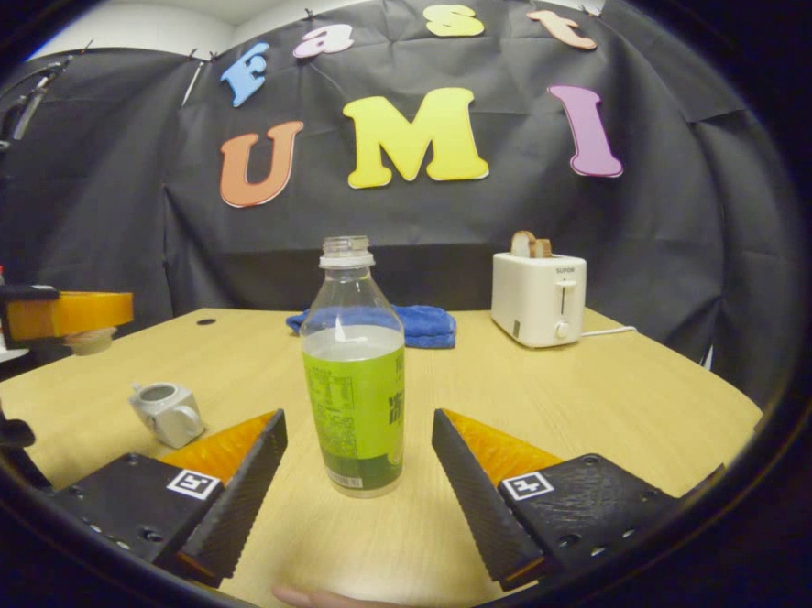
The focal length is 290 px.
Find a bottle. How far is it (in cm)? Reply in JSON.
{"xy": [351, 330], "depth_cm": 14.7}
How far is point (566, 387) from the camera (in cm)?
28.1
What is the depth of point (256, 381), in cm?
36.2
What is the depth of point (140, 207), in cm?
78.2
